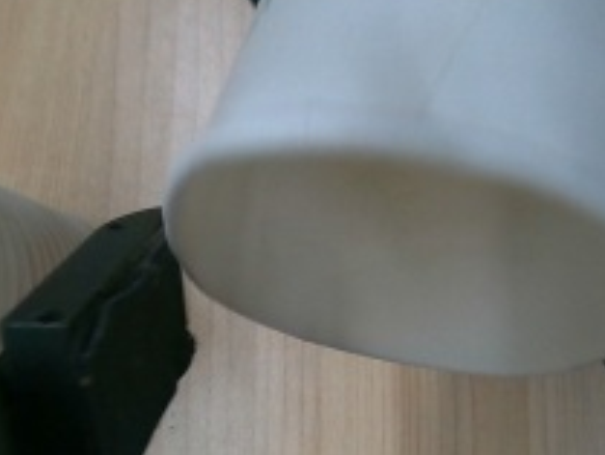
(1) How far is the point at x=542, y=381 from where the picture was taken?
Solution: around 0.191 meters
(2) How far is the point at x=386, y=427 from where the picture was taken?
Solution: around 0.195 meters
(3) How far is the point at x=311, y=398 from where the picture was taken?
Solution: around 0.201 meters
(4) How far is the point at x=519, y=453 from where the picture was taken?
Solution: around 0.187 meters
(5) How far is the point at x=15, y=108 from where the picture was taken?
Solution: around 0.241 meters
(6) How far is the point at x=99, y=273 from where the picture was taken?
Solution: around 0.079 meters
